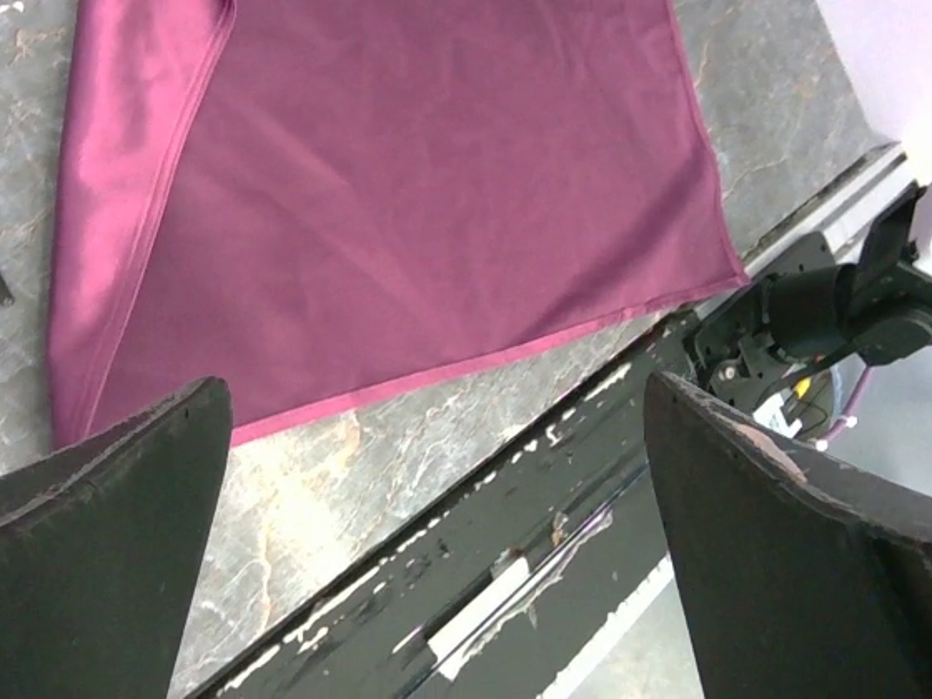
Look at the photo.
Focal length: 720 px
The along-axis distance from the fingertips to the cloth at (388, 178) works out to 0.21 m.
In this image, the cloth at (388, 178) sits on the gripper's left.
